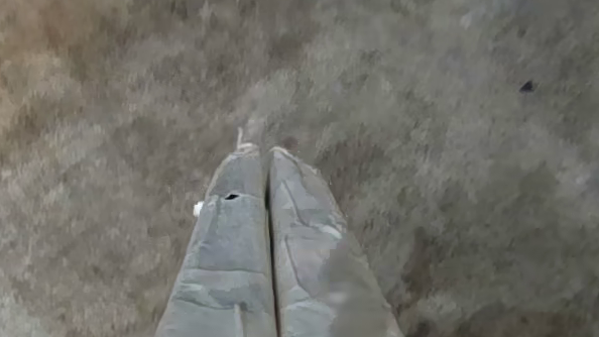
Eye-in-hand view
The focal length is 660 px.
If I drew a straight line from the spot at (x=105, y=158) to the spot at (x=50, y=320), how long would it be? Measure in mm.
about 156 mm
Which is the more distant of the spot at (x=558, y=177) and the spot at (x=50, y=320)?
the spot at (x=558, y=177)
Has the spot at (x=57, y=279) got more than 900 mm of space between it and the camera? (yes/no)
no
